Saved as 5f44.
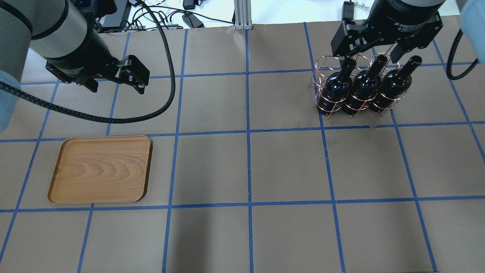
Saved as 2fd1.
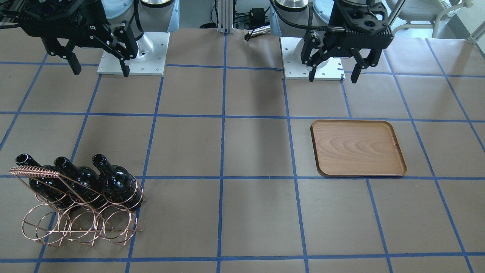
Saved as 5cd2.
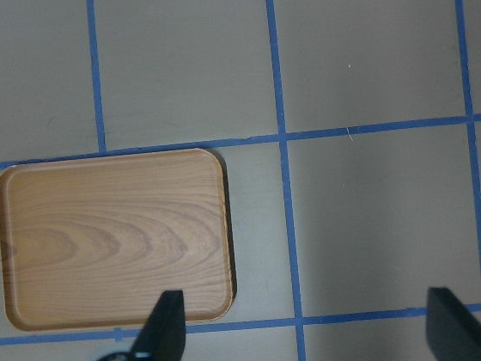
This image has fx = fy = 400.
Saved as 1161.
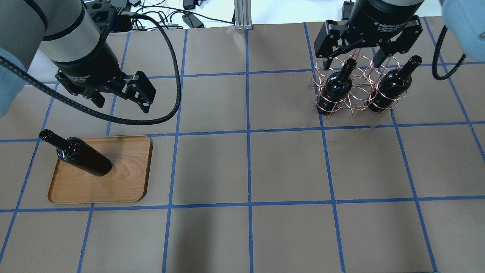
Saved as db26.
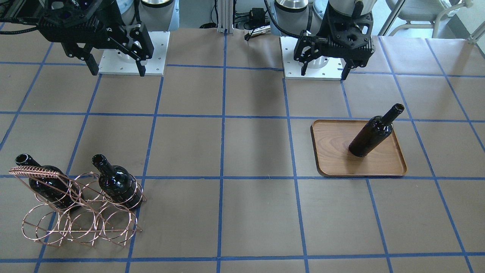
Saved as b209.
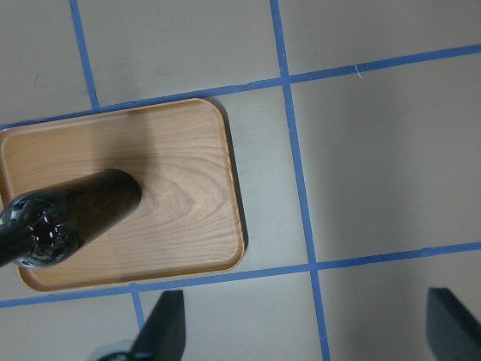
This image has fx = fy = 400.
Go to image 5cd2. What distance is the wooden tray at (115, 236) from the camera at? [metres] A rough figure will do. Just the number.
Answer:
0.53
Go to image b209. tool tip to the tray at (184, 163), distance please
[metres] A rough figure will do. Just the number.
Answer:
0.37
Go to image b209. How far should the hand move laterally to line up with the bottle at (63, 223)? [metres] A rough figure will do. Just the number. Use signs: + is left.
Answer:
0.20
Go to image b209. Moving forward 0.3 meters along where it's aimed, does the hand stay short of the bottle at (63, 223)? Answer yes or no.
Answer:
No.
